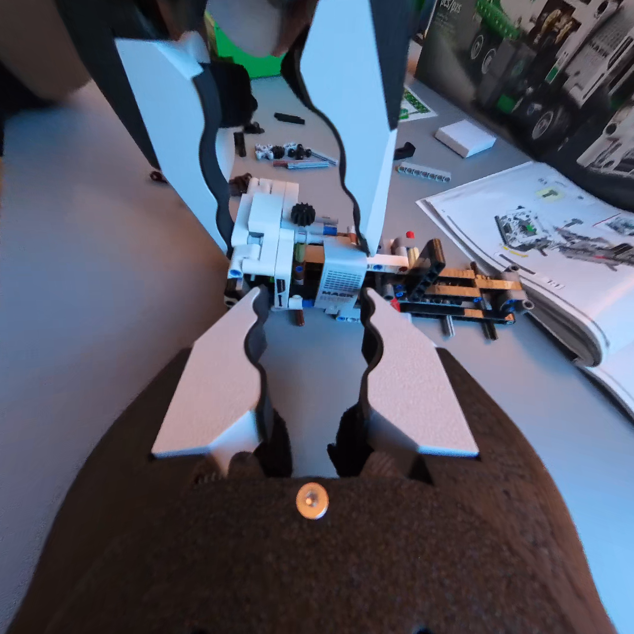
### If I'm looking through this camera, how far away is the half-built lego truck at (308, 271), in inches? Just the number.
6.3

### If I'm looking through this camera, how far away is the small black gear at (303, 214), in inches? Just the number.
5.6

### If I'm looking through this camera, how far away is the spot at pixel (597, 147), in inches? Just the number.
10.4

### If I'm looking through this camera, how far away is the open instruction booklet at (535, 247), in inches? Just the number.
9.2

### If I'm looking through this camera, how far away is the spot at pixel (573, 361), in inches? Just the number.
7.6

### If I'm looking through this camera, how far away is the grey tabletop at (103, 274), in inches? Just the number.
7.7

